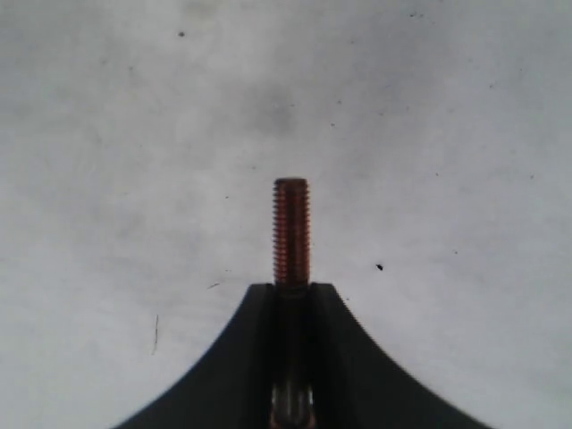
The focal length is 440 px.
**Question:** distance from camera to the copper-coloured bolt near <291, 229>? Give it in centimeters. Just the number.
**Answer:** 11.2

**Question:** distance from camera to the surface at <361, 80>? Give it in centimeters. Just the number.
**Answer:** 22.8

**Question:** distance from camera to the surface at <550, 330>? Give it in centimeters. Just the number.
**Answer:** 27.0

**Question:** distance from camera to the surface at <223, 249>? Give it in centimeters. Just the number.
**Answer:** 23.9

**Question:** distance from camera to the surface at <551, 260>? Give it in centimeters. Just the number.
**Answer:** 26.1

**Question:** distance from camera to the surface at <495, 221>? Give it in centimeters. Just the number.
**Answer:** 25.2

